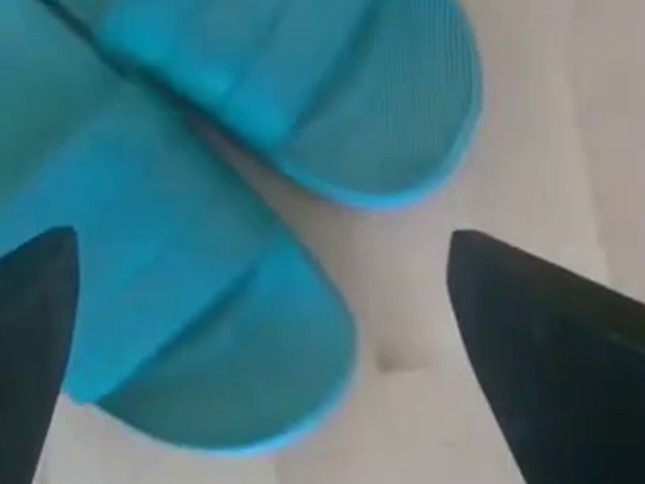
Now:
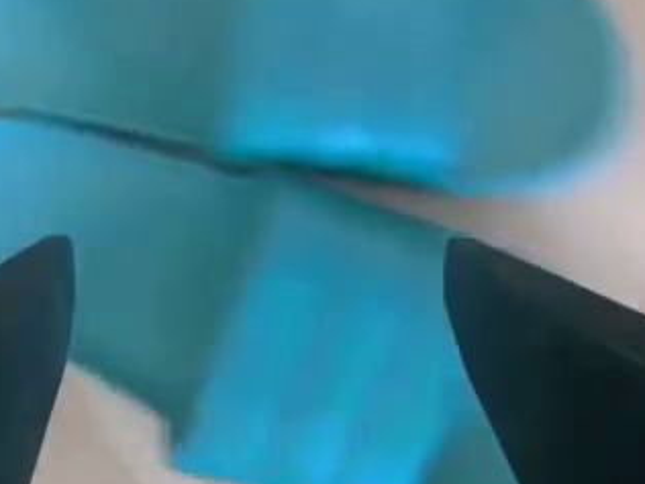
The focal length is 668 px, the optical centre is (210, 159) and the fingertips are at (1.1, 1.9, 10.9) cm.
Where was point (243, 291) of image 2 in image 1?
[60, 156]
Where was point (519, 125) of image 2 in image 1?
[358, 134]
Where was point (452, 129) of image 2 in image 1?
[299, 110]
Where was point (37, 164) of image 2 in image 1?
out of view
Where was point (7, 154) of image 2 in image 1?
out of view
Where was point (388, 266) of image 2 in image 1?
[188, 194]
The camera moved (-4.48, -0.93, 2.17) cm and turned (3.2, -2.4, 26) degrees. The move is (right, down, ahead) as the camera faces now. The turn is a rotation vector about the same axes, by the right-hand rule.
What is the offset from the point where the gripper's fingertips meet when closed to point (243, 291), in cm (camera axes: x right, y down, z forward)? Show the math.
Match in image 1: (60, 156)
Lens distortion: small
With the camera's turn undone = (60, 156) rotated by (-3.2, 2.4, -26) degrees = (110, 252)
Disparity in x = 110 - 243 = -133 px
Pixels from centre = 110 - 210 = -100 px
Depth = (focal length * move right - pixels from centre * move ahead) / disparity = (668 * (-4.48) - (-100) * 2.17) / (-133) = (-2992.64 - (-217)) / (-133) = -2775.64 / (-133) = 20.9 cm
Right of the camera = (x - centre x) * depth / focal length = (243 - 210) * 20.9 / 668 = 1.0 cm
Down from the camera = (y - centre y) * depth / focal length = (291 - 159) * 20.9 / 668 = 4.1 cm
Offset = (right, down, depth) - fingertips = (1.0, 4.1, 20.9) - (1.1, 1.9, 10.9) = (-0.1, 2.2, 10.0) cm
Is that point where the fingertips would close? no
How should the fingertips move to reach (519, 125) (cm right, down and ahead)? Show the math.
Match in image 1: (358, 134)
Lens distortion: small
With the camera's turn undone = (358, 134) rotated by (-3.2, 2.4, -26) degrees = (368, 101)
Disparity in x = 368 - 519 = -151 px
Pixels from centre = 368 - 210 = 158 px
Depth = (focal length * move right - pixels from centre * move ahead) / disparity = (668 * (-4.48) - 158 * 2.17) / (-151) = (-2992.64 - 342.86) / (-151) = -3335.5 / (-151) = 22.1 cm
Right of the camera = (x - centre x) * depth / focal length = (519 - 210) * 22.1 / 668 = 10.2 cm
Down from the camera = (y - centre y) * depth / focal length = (125 - 159) * 22.1 / 668 = -1.1 cm
Offset = (right, down, depth) - fingertips = (10.2, -1.1, 22.1) - (1.1, 1.9, 10.9) = (9.1, -3.0, 11.2) cm
Is that point where the fingertips would close? no
